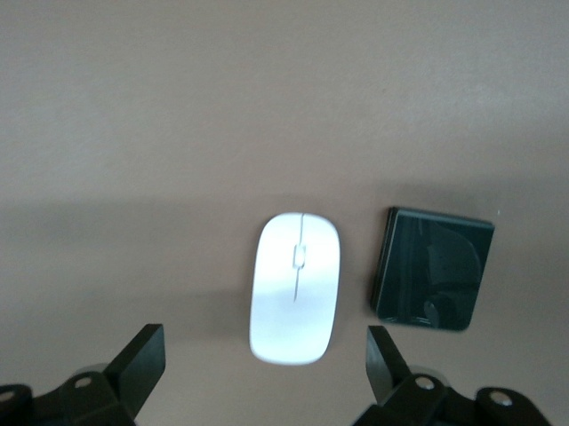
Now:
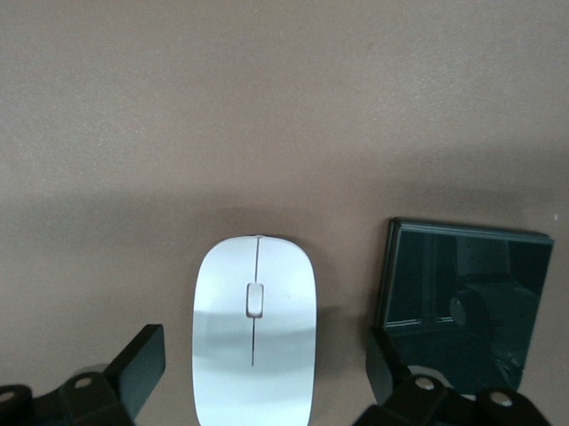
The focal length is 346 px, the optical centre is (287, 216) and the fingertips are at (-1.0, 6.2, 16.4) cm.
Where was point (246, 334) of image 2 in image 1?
[291, 281]
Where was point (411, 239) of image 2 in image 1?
[403, 221]
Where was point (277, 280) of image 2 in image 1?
[315, 244]
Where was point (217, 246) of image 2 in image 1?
[273, 219]
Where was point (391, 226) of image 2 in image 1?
[390, 213]
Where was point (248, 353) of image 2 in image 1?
[292, 294]
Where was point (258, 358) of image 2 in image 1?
[298, 297]
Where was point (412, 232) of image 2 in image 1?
[405, 216]
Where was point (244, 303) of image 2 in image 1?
[291, 259]
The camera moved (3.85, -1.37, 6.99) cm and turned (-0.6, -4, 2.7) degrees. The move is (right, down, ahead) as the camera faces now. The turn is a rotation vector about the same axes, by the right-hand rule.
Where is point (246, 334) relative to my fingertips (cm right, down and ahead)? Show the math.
Same point in image 1: (291, 281)
Lens distortion: small
Corrected for the turn = (291, 281) rotated by (0.6, 4, -2.7) degrees = (318, 277)
Disparity in x = 318 - 246 = 72 px
Pixels from centre = 318 - 287 = 31 px
Depth = (focal length * move right - pixels from centre * move ahead) / disparity = (346 * 3.85 - 31 * 6.99) / 72 = (1332.1 - 216.69) / 72 = 1115.41 / 72 = 15.5 cm
Right of the camera = (x - centre x) * depth / focal length = (246 - 287) * 15.5 / 346 = -1.8 cm
Down from the camera = (y - centre y) * depth / focal length = (334 - 216) * 15.5 / 346 = 5.3 cm
From the fingertips = (right, down, depth) - fingertips = (-1.8, 5.3, 15.5) - (-1.0, 6.2, 16.4) = (-0.8, -0.9, -0.9) cm
Between the fingers? maybe
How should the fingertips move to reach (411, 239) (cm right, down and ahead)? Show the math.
Same point in image 1: (403, 221)
Lens distortion: small
Corrected for the turn = (403, 221) rotated by (0.6, 4, -2.7) degrees = (431, 211)
Disparity in y = 211 - 239 = -28 px
Pixels from centre = 211 - 216 = -5 px
Depth = (focal length * move down - pixels from centre * move ahead) / disparity = (346 * (-1.37) - (-5) * 6.99) / (-28) = (-474.02 - (-34.95)) / (-28) = -439.07 / (-28) = 15.7 cm
Right of the camera = (x - centre x) * depth / focal length = (411 - 287) * 15.7 / 346 = 5.6 cm
Down from the camera = (y - centre y) * depth / focal length = (239 - 216) * 15.7 / 346 = 1.0 cm
From the fingertips = (right, down, depth) - fingertips = (5.6, 1.0, 15.7) - (-1.0, 6.2, 16.4) = (6.6, -5.2, -0.7) cm
Between the fingers? no
